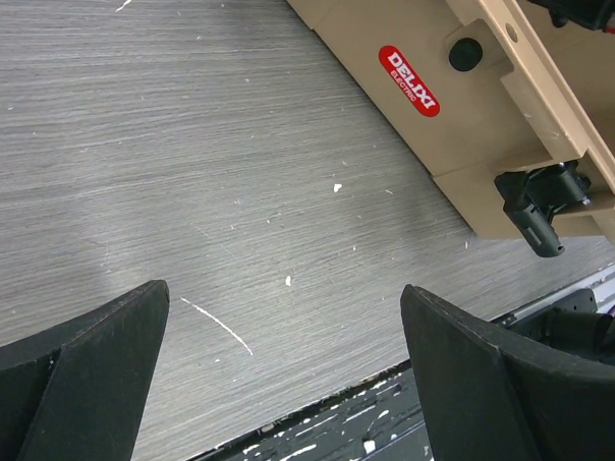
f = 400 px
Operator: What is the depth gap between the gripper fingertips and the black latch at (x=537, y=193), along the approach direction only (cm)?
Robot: Around 15.9 cm to go.
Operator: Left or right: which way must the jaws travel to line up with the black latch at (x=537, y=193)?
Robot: The answer is right.
